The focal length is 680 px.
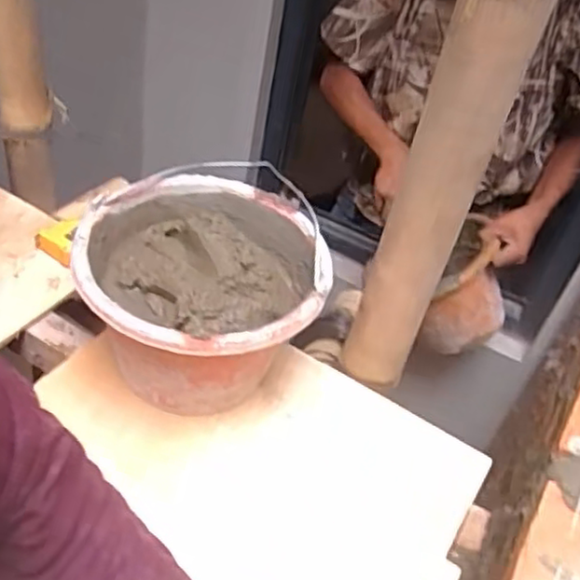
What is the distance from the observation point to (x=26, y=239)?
83.6cm

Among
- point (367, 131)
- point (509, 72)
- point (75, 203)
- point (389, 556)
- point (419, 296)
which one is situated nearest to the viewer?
point (509, 72)

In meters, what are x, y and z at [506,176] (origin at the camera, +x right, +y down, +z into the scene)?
(0.410, -0.218, 1.370)

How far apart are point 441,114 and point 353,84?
75.3 centimetres

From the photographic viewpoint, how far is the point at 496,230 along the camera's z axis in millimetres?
1211

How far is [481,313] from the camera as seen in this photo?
120.1 centimetres

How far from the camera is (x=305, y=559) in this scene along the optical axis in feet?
2.078

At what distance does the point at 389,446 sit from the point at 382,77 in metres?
0.848

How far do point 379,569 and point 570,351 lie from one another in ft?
2.523

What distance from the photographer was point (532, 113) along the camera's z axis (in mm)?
1275

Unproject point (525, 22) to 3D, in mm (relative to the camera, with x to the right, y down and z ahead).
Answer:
(172, -198, 526)

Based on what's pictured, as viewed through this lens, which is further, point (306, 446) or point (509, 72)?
point (306, 446)

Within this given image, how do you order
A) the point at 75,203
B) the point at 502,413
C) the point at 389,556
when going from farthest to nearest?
the point at 502,413, the point at 75,203, the point at 389,556

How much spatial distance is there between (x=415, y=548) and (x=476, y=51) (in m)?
0.432

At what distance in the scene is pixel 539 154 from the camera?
1.383 metres

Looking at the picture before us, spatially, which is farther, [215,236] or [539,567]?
[539,567]

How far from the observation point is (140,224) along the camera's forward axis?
2.356ft

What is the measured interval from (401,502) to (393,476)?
0.026m

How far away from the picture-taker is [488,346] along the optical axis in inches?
54.56

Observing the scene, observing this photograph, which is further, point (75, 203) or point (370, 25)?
point (370, 25)

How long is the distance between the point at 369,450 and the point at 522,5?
0.421 m

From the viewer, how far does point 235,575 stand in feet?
2.021

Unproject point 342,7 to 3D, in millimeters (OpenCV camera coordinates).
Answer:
(95, -526, 1282)
